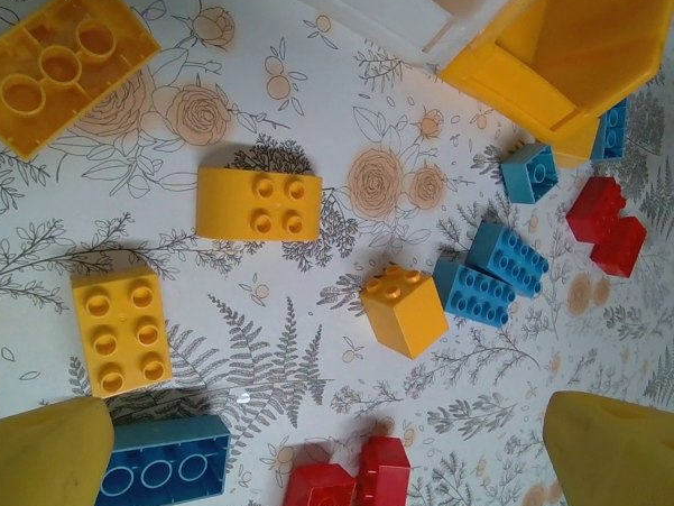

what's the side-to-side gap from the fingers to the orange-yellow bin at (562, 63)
Close to 16.0 centimetres right.

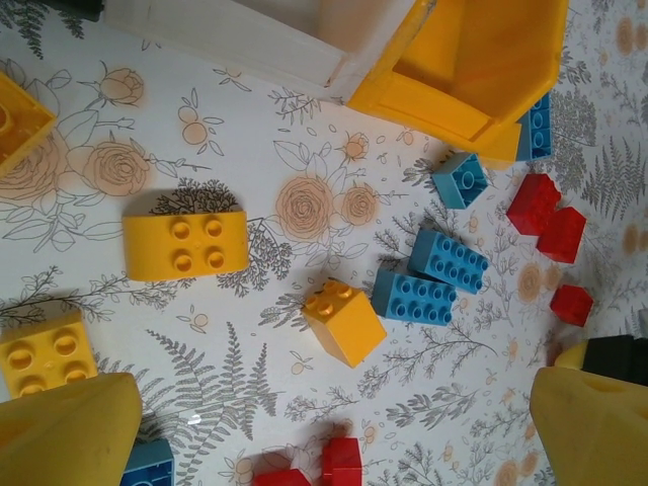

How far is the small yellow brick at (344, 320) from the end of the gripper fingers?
Something like 14.1 centimetres.

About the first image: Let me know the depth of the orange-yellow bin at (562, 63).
Close to 29.0 centimetres.

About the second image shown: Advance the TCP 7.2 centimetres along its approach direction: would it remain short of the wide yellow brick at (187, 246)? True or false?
true

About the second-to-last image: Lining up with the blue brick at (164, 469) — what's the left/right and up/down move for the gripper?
7.1 centimetres left and 9.9 centimetres down should do it.

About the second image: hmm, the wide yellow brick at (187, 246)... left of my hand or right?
left

